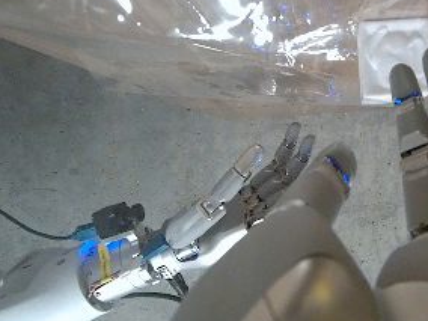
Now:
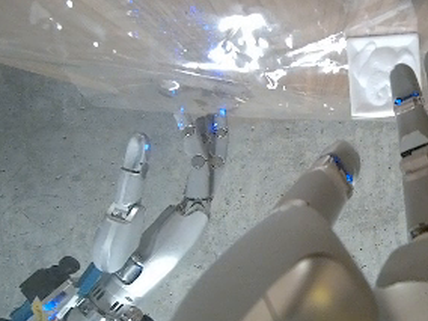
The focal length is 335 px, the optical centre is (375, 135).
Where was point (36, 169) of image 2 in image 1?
[34, 162]
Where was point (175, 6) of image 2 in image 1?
out of view
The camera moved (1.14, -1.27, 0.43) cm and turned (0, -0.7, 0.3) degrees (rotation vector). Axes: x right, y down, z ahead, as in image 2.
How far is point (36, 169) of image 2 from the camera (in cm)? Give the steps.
Match in image 1: (34, 162)
Lens distortion: small
Without the rotation = (34, 162) rotated by (0, 0.7, -0.3) degrees = (42, 163)
Disparity in x = 42 - 36 = 6 px, too small to triangulate
Depth ≈ 88.3 cm
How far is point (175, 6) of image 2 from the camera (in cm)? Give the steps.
Match in image 1: out of view, so can't triangulate
Depth ≈ 16.6 cm
